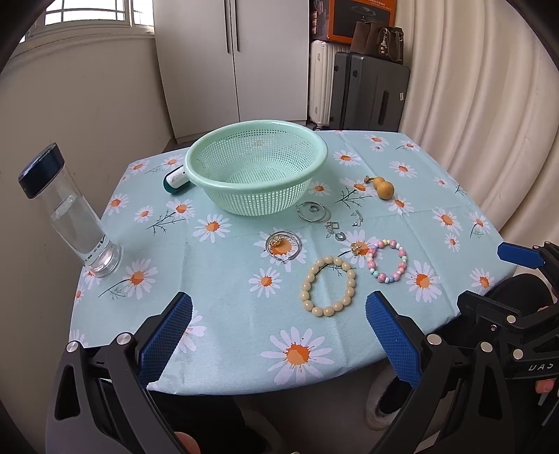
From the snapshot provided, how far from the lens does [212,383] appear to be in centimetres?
16.9

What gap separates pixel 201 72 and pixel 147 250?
137.0 cm

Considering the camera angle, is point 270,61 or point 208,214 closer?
point 208,214

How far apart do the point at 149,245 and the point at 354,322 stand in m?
0.294

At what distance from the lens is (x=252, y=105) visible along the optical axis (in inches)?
51.86

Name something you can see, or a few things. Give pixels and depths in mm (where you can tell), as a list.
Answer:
- basket [257, 168]: 383 mm
- beige bracelet [328, 291]

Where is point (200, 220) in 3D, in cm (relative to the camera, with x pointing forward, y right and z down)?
(30.9, -12.1, -2.1)

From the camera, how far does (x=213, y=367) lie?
18.0 cm

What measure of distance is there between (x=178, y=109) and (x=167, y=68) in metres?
0.334

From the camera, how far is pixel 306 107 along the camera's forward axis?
1.394m

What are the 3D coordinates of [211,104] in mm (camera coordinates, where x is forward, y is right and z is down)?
(1250, -483, -900)

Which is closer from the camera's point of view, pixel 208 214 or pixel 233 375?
pixel 233 375

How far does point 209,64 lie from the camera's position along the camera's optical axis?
1018mm

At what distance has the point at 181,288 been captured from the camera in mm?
237

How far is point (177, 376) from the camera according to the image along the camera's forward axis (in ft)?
0.554

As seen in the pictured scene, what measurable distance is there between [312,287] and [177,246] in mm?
190

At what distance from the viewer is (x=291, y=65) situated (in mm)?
1126

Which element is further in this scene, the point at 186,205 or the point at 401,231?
the point at 186,205
